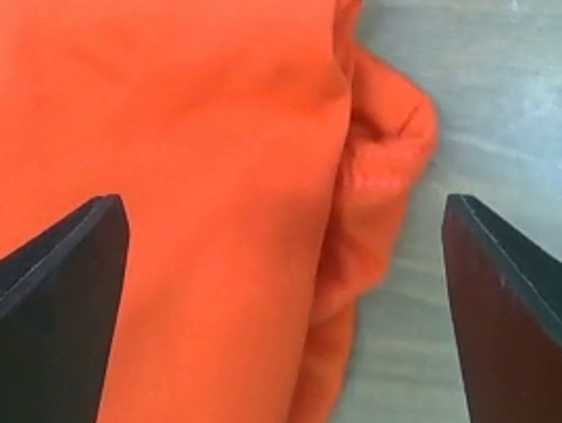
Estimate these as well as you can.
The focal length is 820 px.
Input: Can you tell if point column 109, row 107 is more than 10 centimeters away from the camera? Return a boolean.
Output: true
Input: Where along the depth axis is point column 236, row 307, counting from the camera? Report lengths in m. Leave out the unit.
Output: 0.225
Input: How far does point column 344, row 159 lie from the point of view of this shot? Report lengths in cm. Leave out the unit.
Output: 22.3
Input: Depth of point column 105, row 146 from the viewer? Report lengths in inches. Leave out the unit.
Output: 9.0
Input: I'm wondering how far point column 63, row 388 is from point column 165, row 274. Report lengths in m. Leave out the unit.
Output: 0.112
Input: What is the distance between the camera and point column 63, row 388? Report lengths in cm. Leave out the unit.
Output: 11.7
